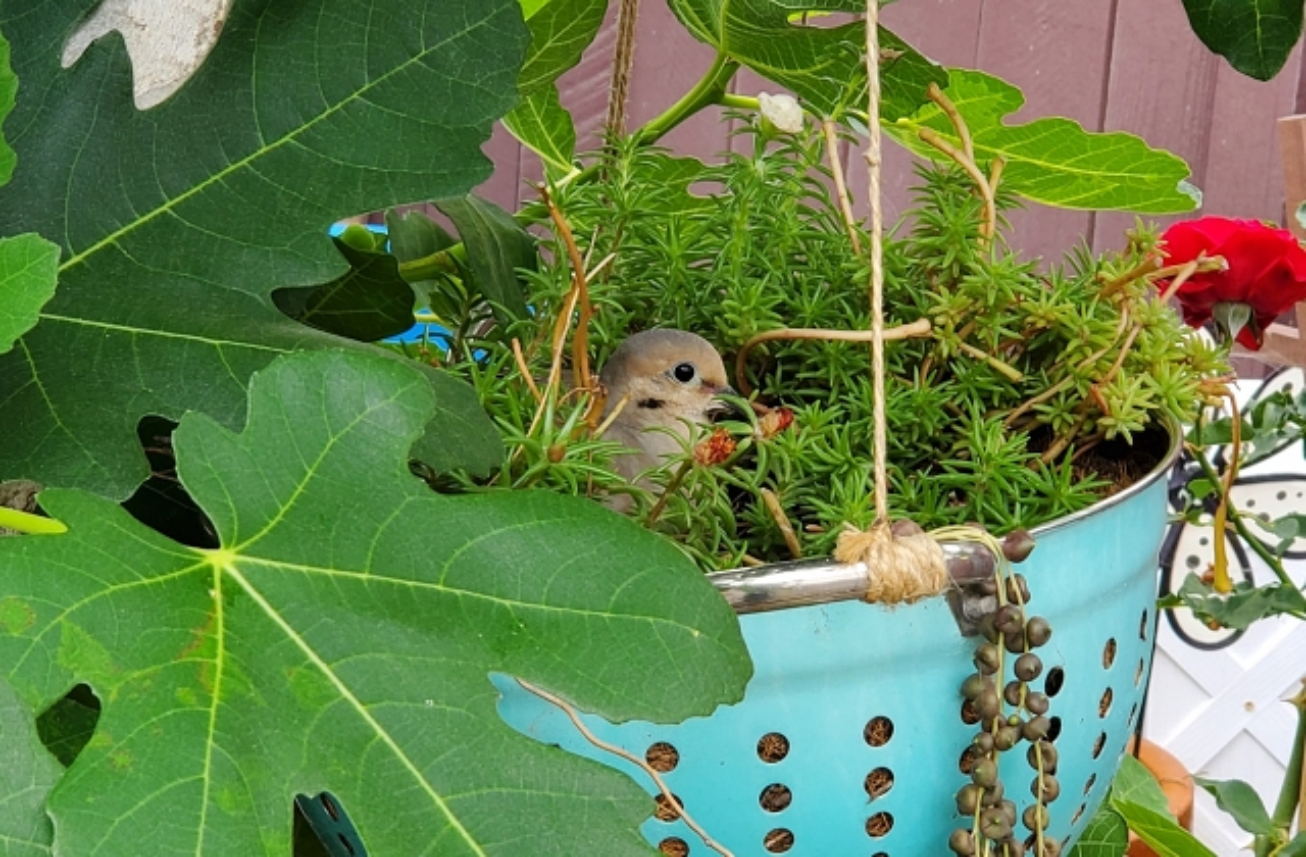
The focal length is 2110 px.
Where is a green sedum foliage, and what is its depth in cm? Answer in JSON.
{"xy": [945, 388], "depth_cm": 77.2}
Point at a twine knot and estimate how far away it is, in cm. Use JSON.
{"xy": [894, 562], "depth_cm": 60.8}
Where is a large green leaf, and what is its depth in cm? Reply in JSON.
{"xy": [1053, 152], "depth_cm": 85.6}
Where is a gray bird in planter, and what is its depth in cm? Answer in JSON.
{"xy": [660, 396], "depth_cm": 78.9}
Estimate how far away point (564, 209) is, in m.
0.848
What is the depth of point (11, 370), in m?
0.650
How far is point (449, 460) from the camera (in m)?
0.652
